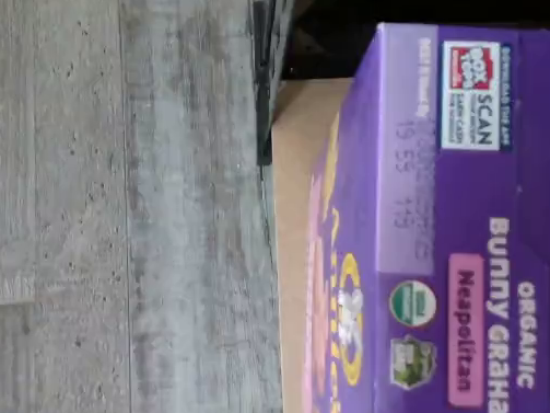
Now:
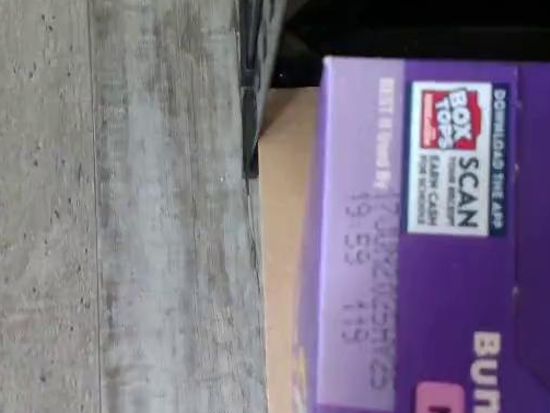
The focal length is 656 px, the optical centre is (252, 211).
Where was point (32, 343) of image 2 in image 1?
[68, 312]
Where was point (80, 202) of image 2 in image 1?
[111, 186]
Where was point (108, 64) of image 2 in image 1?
[137, 64]
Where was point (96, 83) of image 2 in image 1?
[126, 82]
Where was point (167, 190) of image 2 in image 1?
[189, 176]
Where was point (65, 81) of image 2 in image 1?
[98, 79]
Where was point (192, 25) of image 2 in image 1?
[212, 30]
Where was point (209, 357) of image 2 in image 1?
[227, 325]
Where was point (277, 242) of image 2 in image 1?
[288, 214]
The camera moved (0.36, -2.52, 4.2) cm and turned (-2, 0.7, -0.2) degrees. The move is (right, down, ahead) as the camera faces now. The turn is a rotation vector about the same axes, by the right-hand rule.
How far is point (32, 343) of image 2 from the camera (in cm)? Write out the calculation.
Same point in image 1: (68, 312)
Lens distortion: small
Without the rotation = (68, 312) rotated by (2, -0.7, 0.2) degrees = (60, 288)
Disparity in y = 288 - 343 = -55 px
Pixels from centre = 288 - 211 = 77 px
Depth = (focal length · move down - pixels from centre · move ahead) / disparity = (656 · (-2.52) - 77 · 4.2) / (-55) = (-1653.12 - 323.4) / (-55) = -1976.52 / (-55) = 35.9 cm
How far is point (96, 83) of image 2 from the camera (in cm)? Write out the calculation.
Same point in image 1: (126, 82)
Lens distortion: small
Without the rotation = (126, 82) rotated by (2, -0.7, 0.2) degrees = (117, 57)
Disparity in y = 57 - 83 = -26 px
Pixels from centre = 57 - 211 = -154 px
Depth = (focal length · move down - pixels from centre · move ahead) / disparity = (656 · (-2.52) - (-154) · 4.2) / (-26) = (-1653.12 - (-646.8)) / (-26) = -1006.32 / (-26) = 38.7 cm
